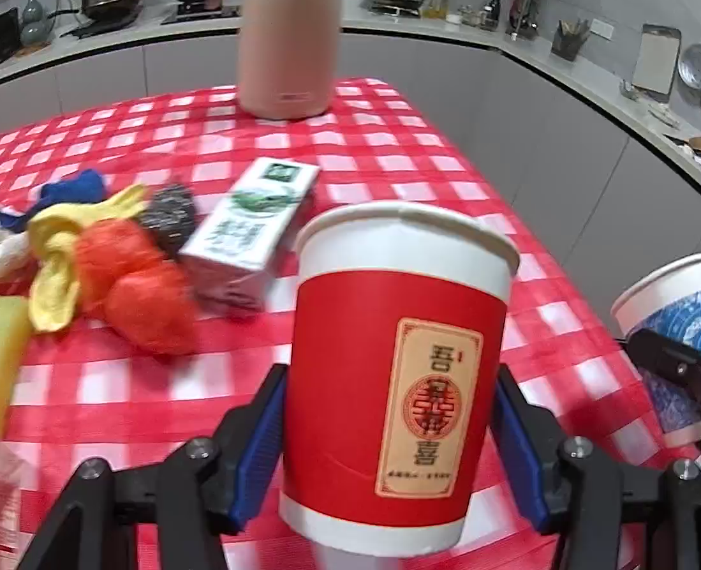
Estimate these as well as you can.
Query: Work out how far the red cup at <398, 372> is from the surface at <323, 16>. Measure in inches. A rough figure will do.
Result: 17
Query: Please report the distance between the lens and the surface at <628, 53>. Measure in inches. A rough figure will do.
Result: 53
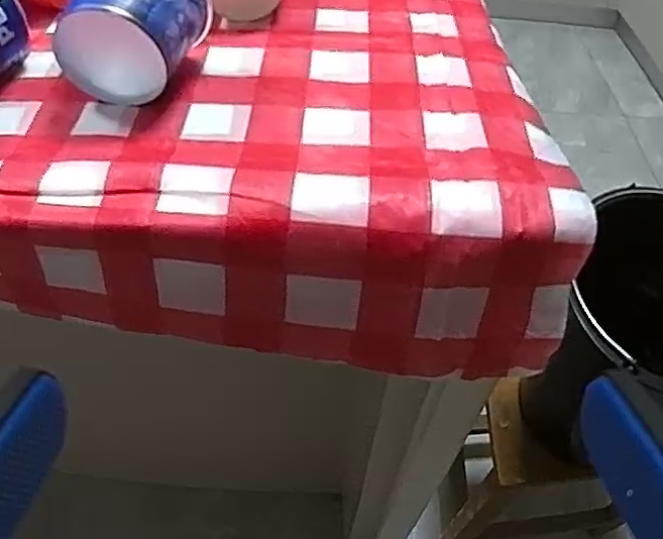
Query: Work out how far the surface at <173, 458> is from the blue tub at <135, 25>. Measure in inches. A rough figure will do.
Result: 32
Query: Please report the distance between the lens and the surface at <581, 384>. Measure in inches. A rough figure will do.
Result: 21
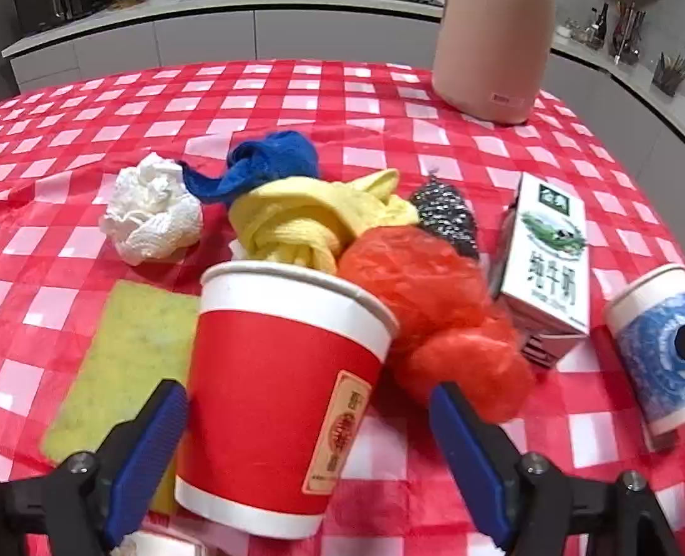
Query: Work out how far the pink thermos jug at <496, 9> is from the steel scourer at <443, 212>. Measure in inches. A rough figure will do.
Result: 10
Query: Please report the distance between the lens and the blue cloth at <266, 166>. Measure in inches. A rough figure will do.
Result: 8
